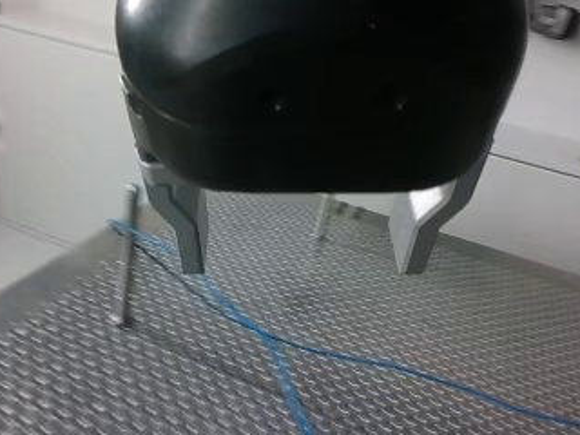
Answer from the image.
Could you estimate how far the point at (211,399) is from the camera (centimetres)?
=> About 48.9 centimetres.
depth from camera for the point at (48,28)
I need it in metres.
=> About 1.603 metres.
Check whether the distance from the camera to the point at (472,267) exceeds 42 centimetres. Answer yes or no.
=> Yes.
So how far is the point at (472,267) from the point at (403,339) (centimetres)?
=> About 24.7 centimetres.
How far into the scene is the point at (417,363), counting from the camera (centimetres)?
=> About 59.6 centimetres.
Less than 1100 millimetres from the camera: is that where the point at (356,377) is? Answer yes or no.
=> Yes.
